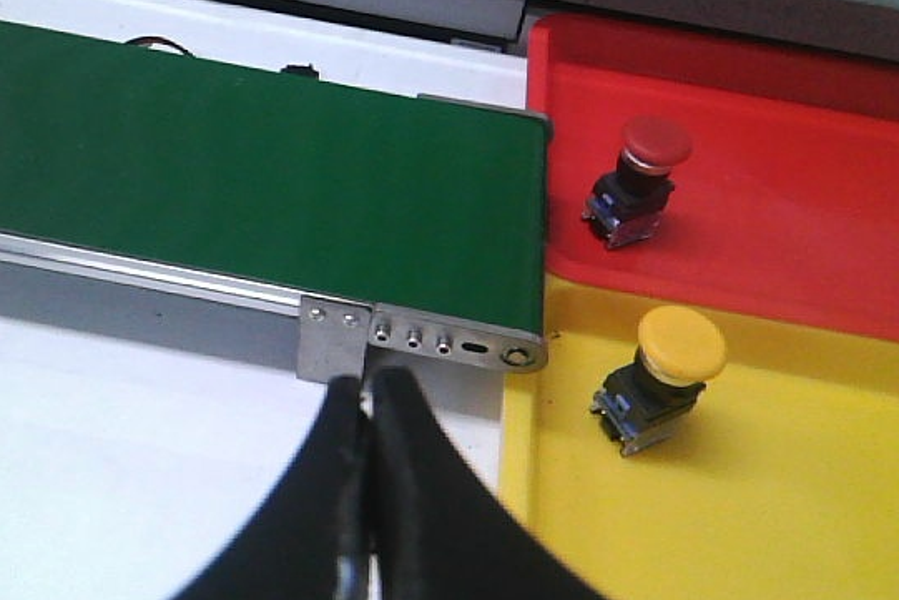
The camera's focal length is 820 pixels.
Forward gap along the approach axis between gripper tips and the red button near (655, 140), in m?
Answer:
0.33 metres forward.
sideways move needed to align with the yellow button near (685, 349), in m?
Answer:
My estimate is 0.13 metres to the right.
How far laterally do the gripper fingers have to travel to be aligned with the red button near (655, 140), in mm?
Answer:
Close to 153 millimetres to the right.
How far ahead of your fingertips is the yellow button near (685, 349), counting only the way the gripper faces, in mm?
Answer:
Close to 214 millimetres.
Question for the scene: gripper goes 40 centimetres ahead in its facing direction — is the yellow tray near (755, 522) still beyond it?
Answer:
no
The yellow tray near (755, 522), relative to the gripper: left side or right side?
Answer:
Right for the yellow tray near (755, 522).
